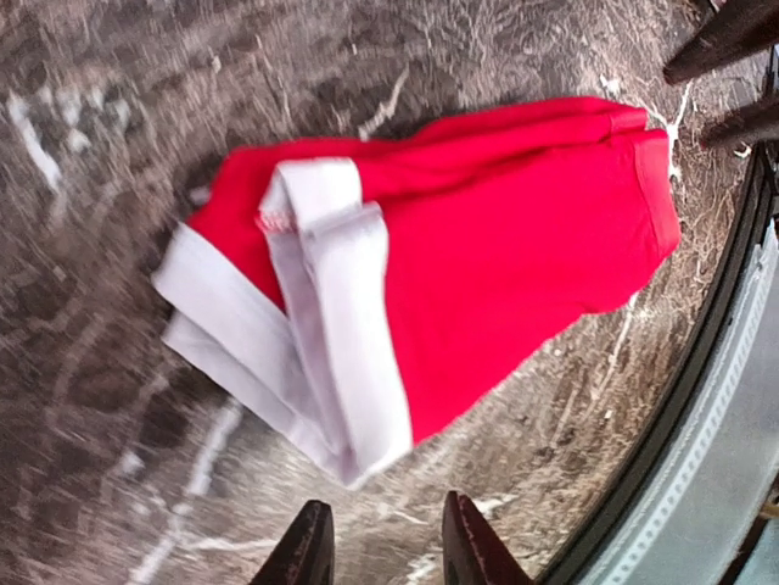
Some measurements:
In the end effector's frame, what's the up/down move from the current aim to the white waistband at 341,329? Tell me briefly.
The white waistband at 341,329 is 0.037 metres up.
Camera-to-white waistband at 341,329 range? Tell me briefly.
It's roughly 0.104 metres from the lens.
To grab the white waistband at 341,329, do I steer left or right? Tell me briefly.
Pretty sure it's left.
